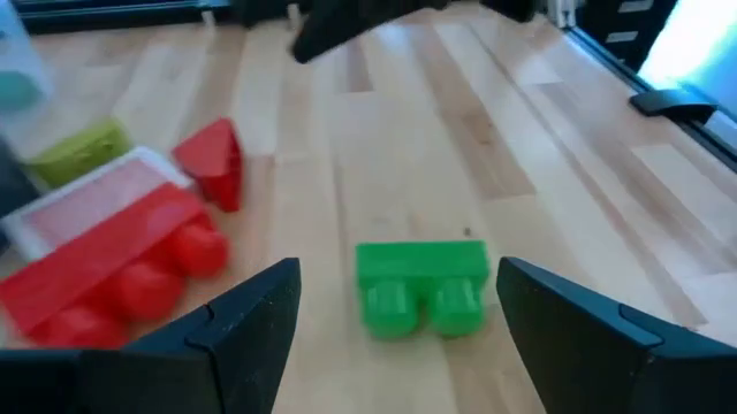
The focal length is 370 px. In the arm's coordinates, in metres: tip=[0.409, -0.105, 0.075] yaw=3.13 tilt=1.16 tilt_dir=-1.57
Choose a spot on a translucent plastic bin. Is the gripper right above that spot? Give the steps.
Translucent plastic bin: pixel (24, 79)
Where the gripper would land: (402, 389)
Error right in the picture ≈ -0.319 m
Error up in the picture ≈ 0.251 m
Picture right, in the arm's axes = (cos(yaw), sin(yaw)) = (cos(3.13), sin(3.13)) = (-1.000, 0.012)
Picture up, in the arm's axes = (-sin(yaw), cos(yaw)) = (-0.012, -1.000)
Move = error right × picture right + error up × picture up = -0.319 × (-1.000, 0.012) + 0.251 × (-0.012, -1.000) = (0.316, -0.255) m
Target = tip + move = (0.409, -0.105) + (0.316, -0.255) = (0.725, -0.360) m
Distance to move = √(0.316² + (-0.255)²) = 0.406 m
Lined up (within 0.02 m)? 0.406 ≥ 0.02, so no
